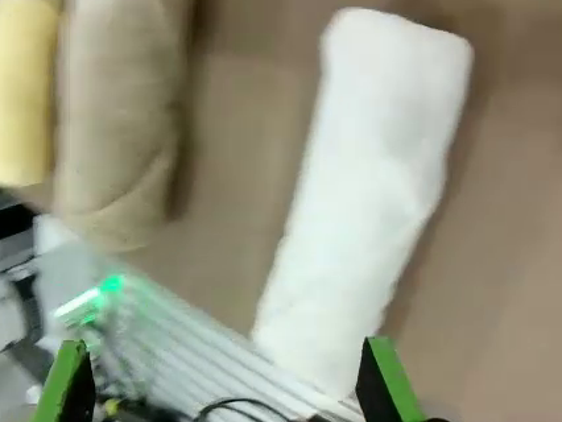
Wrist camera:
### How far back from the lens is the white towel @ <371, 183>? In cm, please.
23 cm.

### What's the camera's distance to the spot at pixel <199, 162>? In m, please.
0.38 m.

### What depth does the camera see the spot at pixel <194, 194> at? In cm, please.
39 cm.

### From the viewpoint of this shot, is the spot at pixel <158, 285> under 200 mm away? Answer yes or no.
No.

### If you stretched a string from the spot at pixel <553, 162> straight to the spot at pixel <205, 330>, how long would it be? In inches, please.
20 in.

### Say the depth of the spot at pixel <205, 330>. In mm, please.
639 mm.

